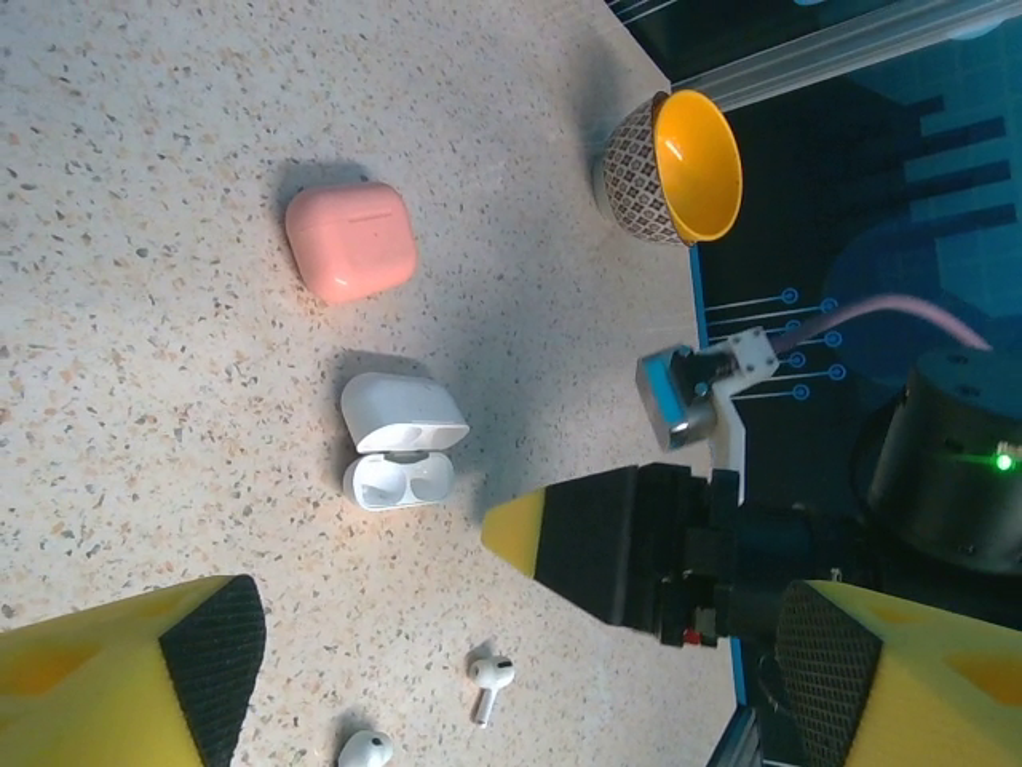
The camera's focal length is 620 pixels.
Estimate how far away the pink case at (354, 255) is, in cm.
23.7
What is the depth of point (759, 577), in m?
0.239
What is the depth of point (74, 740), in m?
0.056
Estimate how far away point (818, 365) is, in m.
0.691
